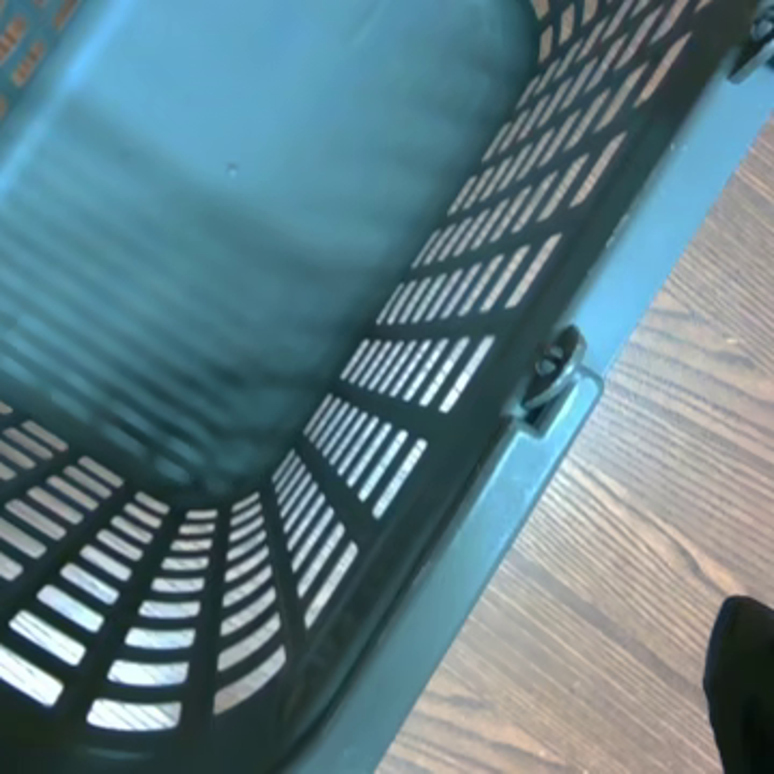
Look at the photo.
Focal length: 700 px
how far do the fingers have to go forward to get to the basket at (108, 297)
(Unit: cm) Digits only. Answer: 31.6
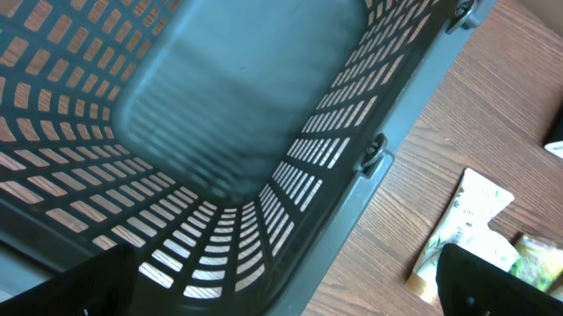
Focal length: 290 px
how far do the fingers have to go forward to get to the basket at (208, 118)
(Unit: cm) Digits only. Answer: 32.9
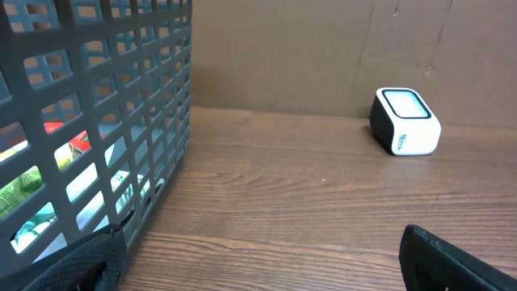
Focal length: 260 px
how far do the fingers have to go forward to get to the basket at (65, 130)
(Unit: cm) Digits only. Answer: 5.1
